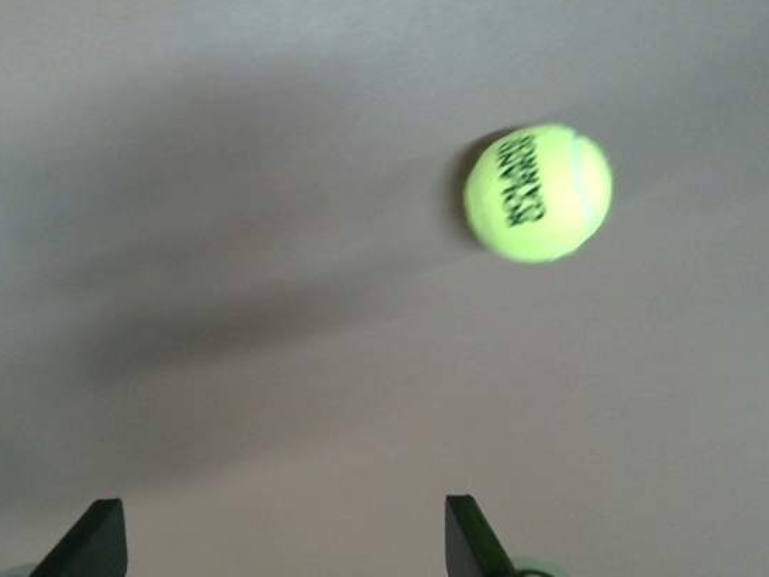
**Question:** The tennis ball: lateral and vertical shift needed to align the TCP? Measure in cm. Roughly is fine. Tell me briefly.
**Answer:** Roughly 11 centimetres right and 10 centimetres up.

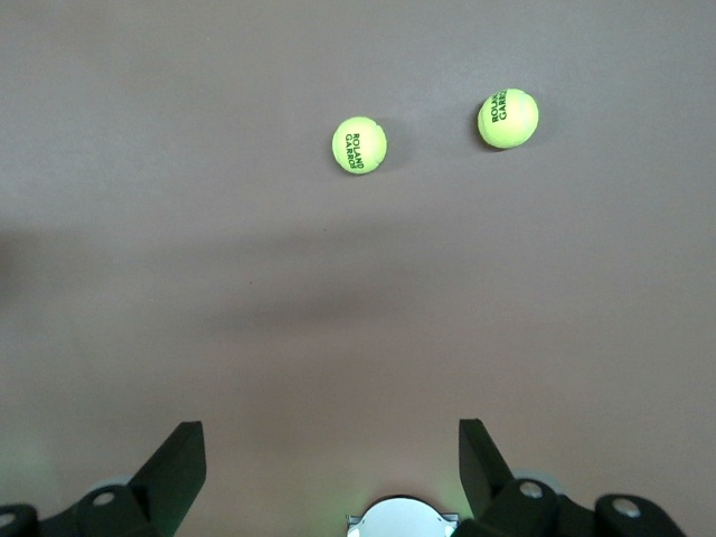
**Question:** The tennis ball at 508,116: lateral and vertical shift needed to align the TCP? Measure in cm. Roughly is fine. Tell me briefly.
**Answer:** Roughly 18 centimetres right and 19 centimetres up.

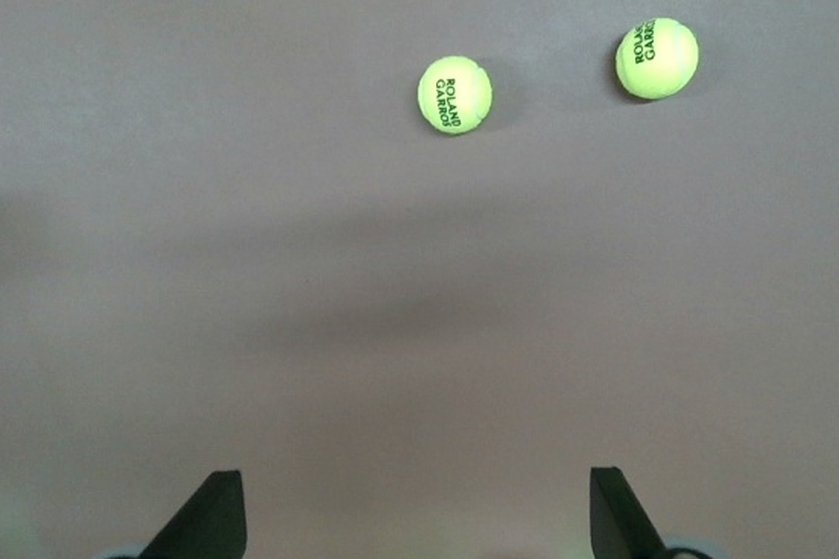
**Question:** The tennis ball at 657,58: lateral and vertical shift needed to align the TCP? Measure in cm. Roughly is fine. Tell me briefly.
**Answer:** Roughly 18 centimetres right and 19 centimetres up.

